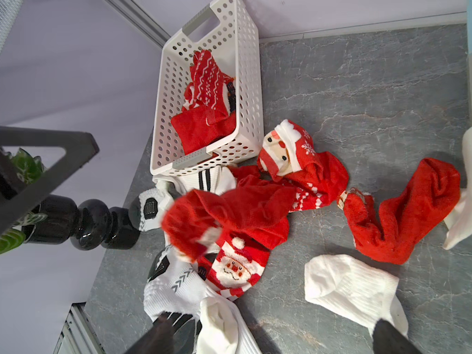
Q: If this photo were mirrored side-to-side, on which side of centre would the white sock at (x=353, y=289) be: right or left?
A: left
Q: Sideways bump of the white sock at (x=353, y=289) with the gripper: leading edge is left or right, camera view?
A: right
